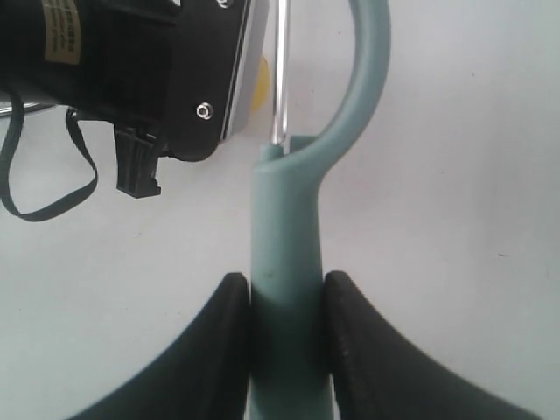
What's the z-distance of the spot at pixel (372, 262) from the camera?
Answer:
roughly 33.1 centimetres
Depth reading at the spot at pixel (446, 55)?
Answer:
roughly 36.1 centimetres
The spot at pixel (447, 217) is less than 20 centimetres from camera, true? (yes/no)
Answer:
no
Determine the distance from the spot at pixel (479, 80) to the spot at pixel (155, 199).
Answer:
roughly 27.9 centimetres
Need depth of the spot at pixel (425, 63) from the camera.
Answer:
roughly 35.9 centimetres
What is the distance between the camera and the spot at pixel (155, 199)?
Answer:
roughly 33.1 centimetres
